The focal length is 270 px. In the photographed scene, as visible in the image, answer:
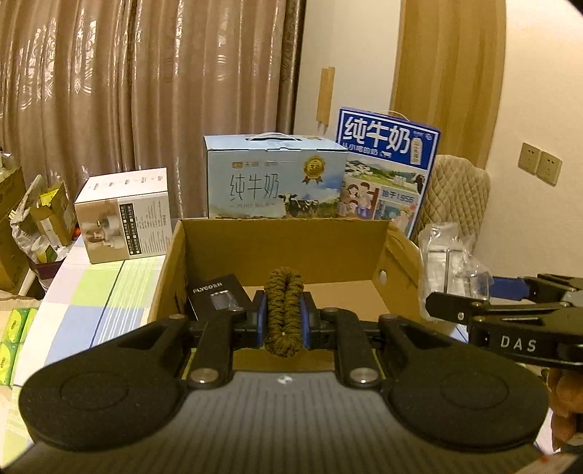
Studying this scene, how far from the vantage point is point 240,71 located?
114.8 centimetres

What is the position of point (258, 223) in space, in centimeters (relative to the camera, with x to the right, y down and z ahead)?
(-3.7, -1.1, 38.5)

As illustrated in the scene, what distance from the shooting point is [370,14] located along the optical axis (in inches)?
22.60

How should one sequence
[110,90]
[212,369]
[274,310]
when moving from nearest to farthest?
[212,369] < [274,310] < [110,90]

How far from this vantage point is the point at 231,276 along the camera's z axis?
1.299ft

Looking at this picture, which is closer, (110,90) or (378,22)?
(378,22)

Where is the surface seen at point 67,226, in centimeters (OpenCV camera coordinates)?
(-82.4, -1.9, 79.3)

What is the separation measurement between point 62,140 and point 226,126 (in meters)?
0.932

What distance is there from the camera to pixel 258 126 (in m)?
1.309

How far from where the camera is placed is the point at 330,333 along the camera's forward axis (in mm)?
93

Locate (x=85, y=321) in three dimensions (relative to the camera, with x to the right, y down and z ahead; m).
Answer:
(-0.309, 0.139, 0.321)

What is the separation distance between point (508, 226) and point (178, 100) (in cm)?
150.3

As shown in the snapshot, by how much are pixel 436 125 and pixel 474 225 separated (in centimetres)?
41.6

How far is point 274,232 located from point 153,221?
0.225m

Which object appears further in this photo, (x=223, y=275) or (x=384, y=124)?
(x=384, y=124)

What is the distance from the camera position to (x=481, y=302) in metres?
0.128

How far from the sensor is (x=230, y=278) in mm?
394

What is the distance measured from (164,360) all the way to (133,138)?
139.4 cm

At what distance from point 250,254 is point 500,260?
2.950 feet

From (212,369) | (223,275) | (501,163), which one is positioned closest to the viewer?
(212,369)

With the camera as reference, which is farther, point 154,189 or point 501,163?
point 501,163

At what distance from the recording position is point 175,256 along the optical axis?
12.18 inches

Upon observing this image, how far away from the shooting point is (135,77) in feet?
3.226
